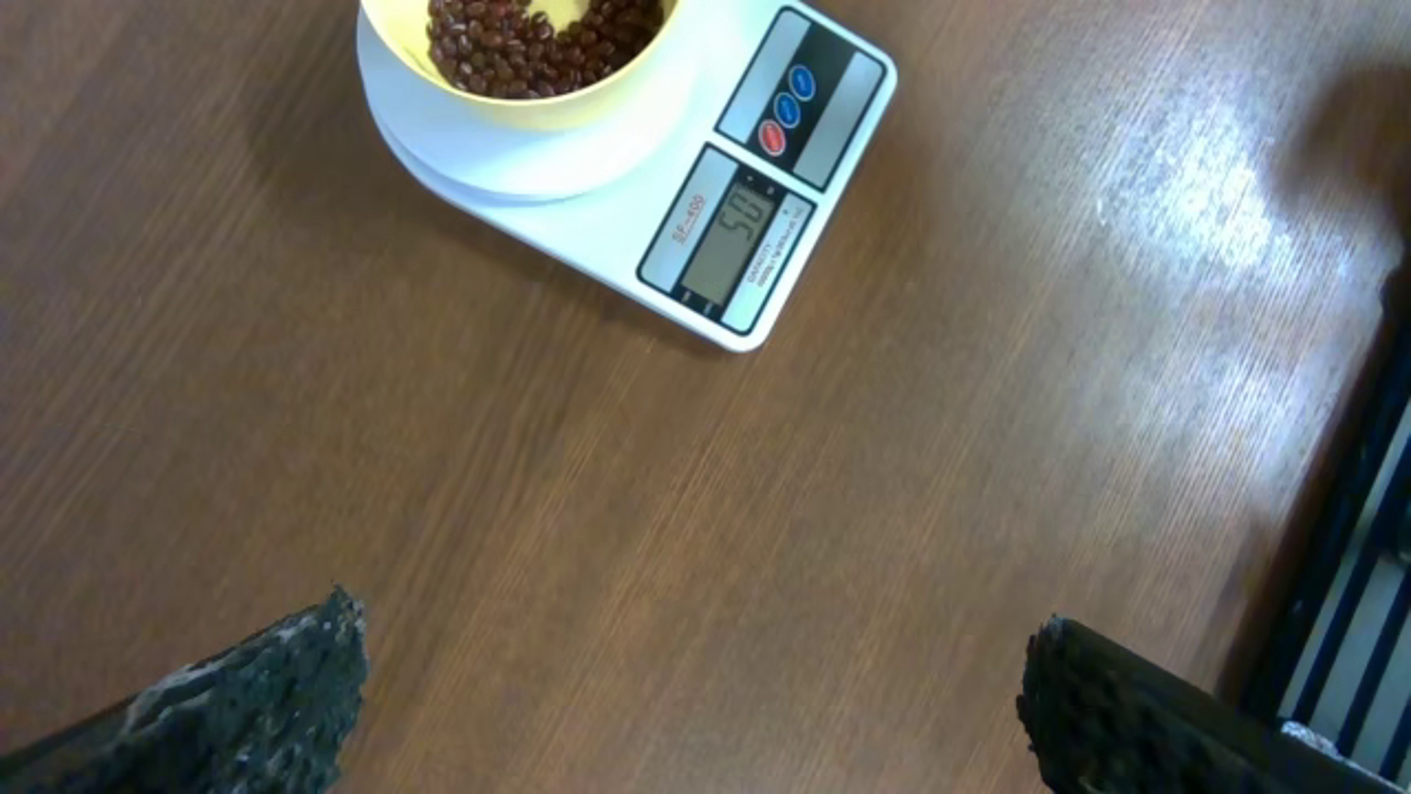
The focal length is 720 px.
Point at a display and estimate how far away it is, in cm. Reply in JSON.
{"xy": [728, 245], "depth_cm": 30.8}
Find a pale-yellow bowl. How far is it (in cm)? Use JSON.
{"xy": [580, 111], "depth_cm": 27.3}
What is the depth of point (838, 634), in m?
0.31
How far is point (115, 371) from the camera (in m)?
0.32
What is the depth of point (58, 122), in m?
0.33
